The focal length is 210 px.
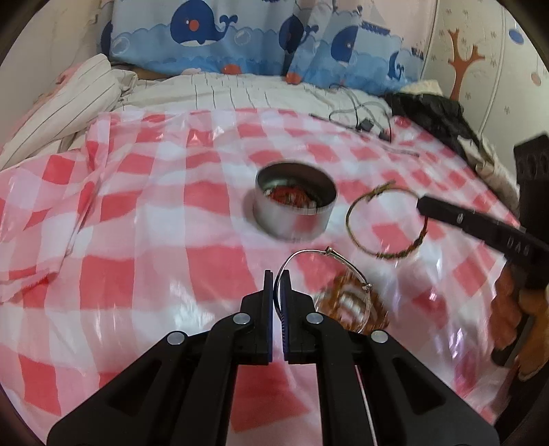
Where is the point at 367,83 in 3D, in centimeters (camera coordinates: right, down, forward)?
(47.4, -70.5, 81.5)

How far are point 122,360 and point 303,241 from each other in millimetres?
221

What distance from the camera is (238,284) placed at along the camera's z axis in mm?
167

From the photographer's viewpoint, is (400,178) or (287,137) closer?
(400,178)

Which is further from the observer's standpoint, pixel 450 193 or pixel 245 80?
pixel 245 80

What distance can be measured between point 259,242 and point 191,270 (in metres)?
0.085

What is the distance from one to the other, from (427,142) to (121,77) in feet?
3.613

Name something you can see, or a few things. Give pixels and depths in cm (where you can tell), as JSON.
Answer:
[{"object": "woven bracelet", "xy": [387, 252]}, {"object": "red-and-white checked plastic sheet", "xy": [143, 240], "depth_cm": 16.7}, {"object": "silver tin", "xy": [293, 212], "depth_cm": 21.3}]

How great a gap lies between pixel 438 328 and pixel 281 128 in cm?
47.3

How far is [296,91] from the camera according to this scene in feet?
2.268

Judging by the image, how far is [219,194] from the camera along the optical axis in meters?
0.252

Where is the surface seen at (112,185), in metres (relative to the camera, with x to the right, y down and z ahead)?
(-0.218, -0.052, 0.223)

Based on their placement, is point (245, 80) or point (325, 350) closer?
point (325, 350)

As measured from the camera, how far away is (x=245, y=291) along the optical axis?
0.542 ft

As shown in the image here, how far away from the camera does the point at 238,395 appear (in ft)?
0.359

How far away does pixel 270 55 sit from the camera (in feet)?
2.433

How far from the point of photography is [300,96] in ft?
2.153

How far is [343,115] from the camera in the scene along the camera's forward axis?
2.119 ft
